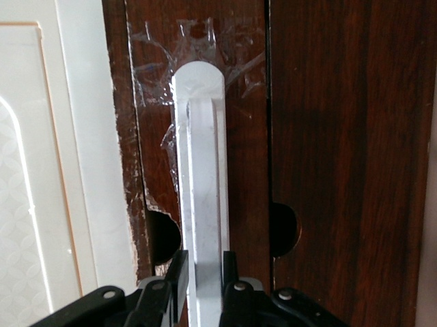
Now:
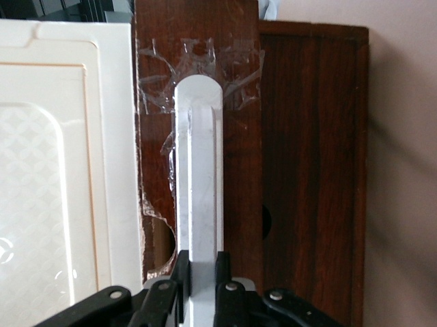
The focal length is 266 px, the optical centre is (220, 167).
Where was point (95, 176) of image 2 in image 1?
[68, 175]
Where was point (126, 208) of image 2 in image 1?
[112, 215]
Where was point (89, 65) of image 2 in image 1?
[46, 23]
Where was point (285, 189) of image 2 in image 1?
[319, 186]
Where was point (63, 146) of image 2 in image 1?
[23, 138]
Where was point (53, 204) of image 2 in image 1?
[18, 213]
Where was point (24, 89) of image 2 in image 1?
out of view
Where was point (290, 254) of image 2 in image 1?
[324, 268]
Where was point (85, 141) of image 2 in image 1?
[51, 130]
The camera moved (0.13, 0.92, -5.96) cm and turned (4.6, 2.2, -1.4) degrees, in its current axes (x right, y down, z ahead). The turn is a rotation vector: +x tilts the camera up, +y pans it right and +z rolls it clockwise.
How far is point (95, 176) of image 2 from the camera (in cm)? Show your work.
Same point in image 1: (68, 175)
Lens distortion: small
With the camera's turn undone = (68, 175) rotated by (-4.6, -2.2, 1.4) degrees = (53, 193)
Disparity in x = 53 - 95 = -42 px
Pixels from centre = 53 - 220 = -167 px
Depth = (focal length × move right - pixels from centre × move ahead) / disparity = (266 × 0.13 - (-167) × (-5.96)) / (-42) = (34.58 - 995.32) / (-42) = -960.74 / (-42) = 22.9 cm
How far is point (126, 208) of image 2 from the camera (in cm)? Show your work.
Same point in image 1: (112, 215)
Lens distortion: small
With the camera's turn undone = (112, 215) rotated by (-4.6, -2.2, 1.4) degrees = (96, 236)
Disparity in x = 96 - 126 = -30 px
Pixels from centre = 96 - 220 = -124 px
Depth = (focal length × move right - pixels from centre × move ahead) / disparity = (266 × 0.13 - (-124) × (-5.96)) / (-30) = (34.58 - 739.04) / (-30) = -704.46 / (-30) = 23.5 cm
